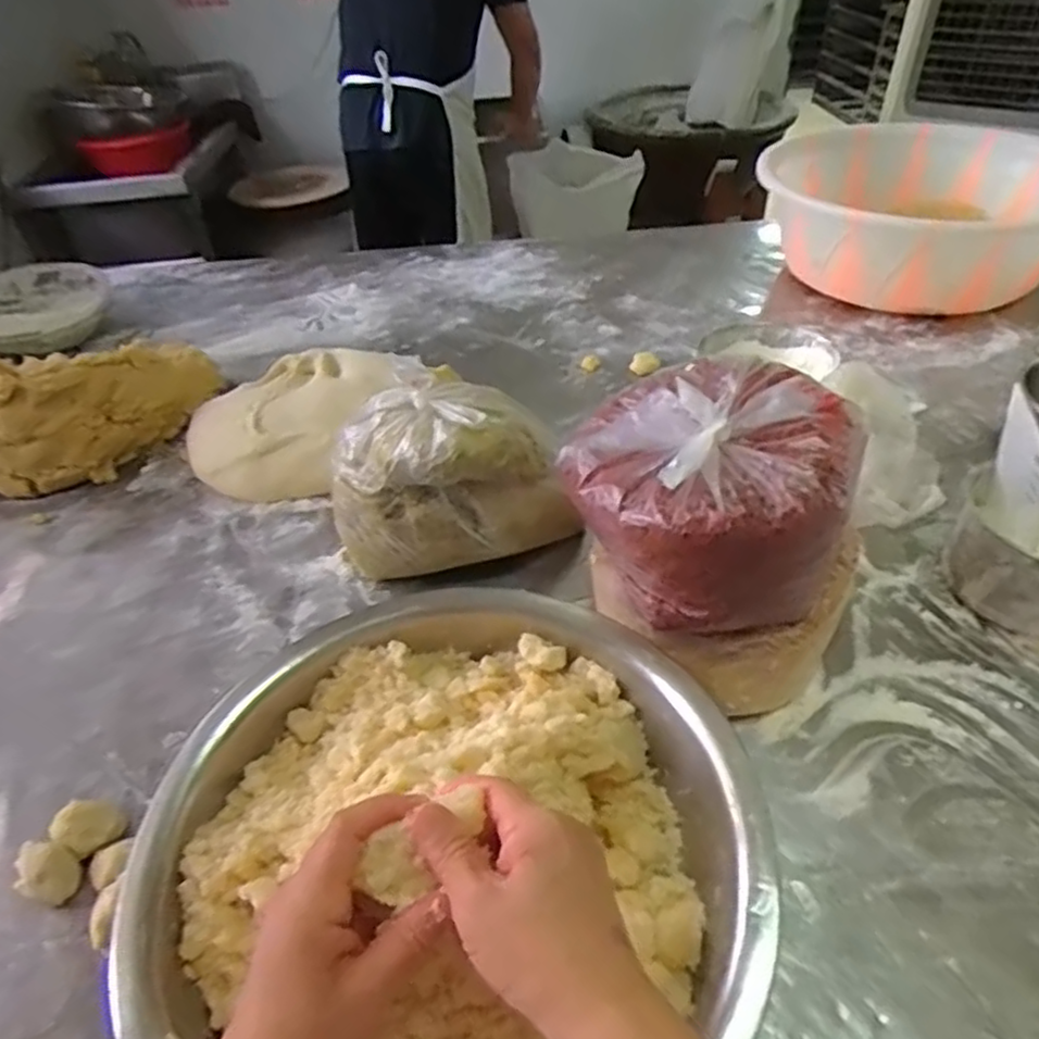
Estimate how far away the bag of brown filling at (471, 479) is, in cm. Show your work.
Edge pixels: (331, 500), (554, 450)
Actual span ≈ 22.1 cm
Span in the image = √((554 − 331)² + (500 − 450)²) = 229 px
Focal length ≈ 730 px
Depth = focal length × actual span ÷ span in the image = 730 × 22.1 ÷ 229 = 70.4 cm
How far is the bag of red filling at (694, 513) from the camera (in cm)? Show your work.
Edge pixels: (558, 460), (862, 460)
Actual span ≈ 23.8 cm
Span in the image = 862 − 558 = 304 px
Depth = focal length × actual span ÷ span in the image = 730 × 23.8 ÷ 304 = 57.2 cm
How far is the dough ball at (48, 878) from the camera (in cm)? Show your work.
Edge pixels: (15, 871), (83, 871)
Actual span ≈ 4.7 cm
Span in the image = 83 − 15 = 68 px
Depth = focal length × actual span ÷ span in the image = 730 × 4.7 ÷ 68 = 50.5 cm
